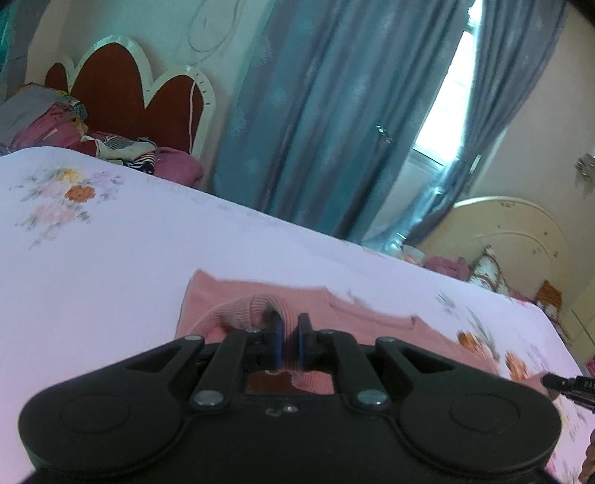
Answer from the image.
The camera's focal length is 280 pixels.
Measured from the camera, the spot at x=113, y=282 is 27.8 cm away.
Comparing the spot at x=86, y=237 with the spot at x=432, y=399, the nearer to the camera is the spot at x=432, y=399.
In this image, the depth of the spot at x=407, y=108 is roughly 108.5 cm.
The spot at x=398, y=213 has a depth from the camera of 144.5 cm.
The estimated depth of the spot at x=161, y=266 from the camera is 33.4 cm.
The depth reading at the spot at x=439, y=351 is 38.4 cm.
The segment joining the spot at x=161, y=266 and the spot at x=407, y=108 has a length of 124.0 cm.
